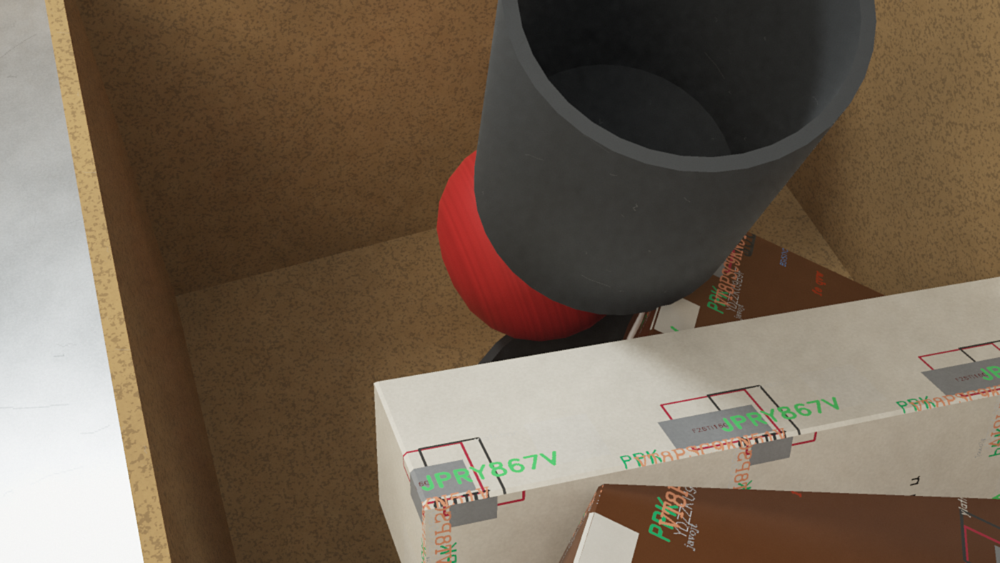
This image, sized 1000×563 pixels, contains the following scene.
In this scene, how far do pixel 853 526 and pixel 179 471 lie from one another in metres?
0.152

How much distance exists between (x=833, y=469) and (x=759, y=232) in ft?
0.737

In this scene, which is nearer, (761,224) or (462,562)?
(462,562)

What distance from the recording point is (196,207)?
43.0 centimetres

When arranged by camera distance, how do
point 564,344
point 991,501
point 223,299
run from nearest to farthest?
1. point 991,501
2. point 564,344
3. point 223,299

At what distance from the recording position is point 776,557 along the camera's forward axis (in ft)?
0.810

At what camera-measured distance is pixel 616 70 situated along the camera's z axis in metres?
0.325

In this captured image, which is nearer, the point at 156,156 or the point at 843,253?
the point at 156,156

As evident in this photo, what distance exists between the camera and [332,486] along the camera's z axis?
0.407m

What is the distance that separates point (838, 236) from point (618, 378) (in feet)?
0.732

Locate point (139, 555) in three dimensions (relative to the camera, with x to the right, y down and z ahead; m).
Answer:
(-0.119, 0.091, 0.394)

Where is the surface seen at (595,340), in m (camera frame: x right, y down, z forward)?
(0.033, 0.020, 0.411)

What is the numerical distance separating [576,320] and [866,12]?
152 mm

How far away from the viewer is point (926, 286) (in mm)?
417

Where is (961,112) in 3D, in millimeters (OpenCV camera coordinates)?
(144, -53, 372)

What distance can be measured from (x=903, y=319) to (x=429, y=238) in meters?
0.224

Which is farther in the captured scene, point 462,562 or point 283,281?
point 283,281

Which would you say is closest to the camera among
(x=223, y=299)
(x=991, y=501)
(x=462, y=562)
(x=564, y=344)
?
(x=462, y=562)

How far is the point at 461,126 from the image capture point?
445mm

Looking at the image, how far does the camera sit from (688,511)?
24.9cm

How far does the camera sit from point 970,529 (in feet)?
0.909

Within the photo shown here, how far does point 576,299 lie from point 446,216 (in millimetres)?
76

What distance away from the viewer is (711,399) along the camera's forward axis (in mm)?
267
